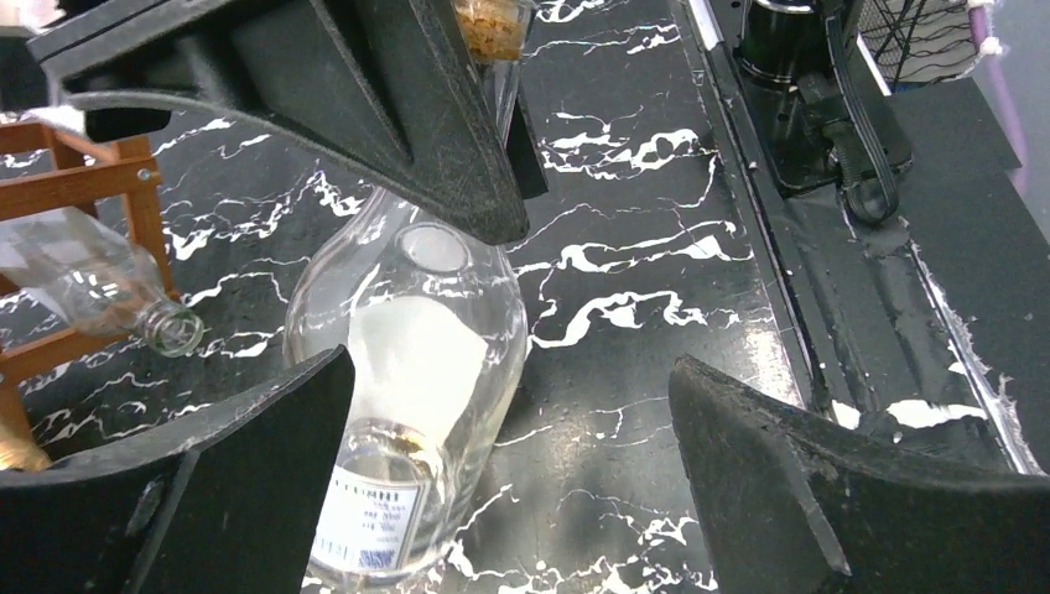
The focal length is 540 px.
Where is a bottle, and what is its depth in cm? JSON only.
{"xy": [71, 260], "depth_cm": 33.0}
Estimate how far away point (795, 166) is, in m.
0.311
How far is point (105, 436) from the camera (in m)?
0.392
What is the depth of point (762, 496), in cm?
9.4
